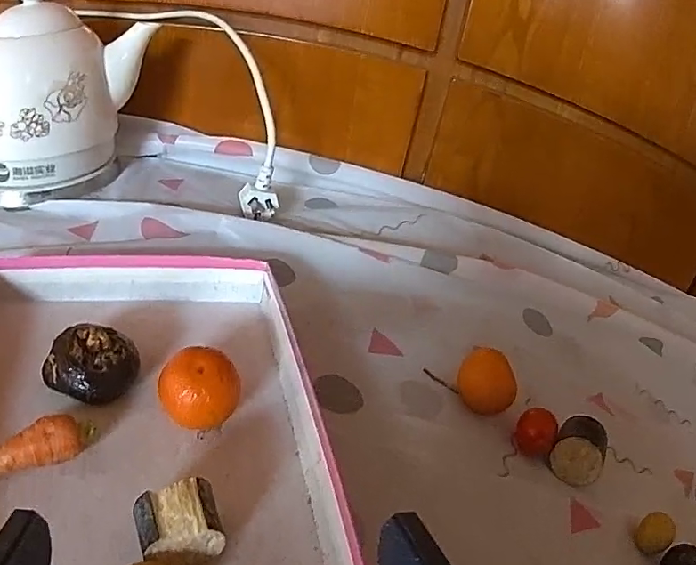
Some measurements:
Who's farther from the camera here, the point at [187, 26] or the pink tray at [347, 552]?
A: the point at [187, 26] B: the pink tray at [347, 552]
A
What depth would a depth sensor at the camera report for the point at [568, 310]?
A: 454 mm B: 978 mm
A
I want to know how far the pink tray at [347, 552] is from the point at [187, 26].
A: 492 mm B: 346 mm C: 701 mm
A
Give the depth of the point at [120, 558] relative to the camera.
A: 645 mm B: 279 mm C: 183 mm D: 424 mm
C
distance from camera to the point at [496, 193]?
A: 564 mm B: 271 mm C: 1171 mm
A
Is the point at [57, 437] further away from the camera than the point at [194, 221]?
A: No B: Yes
A
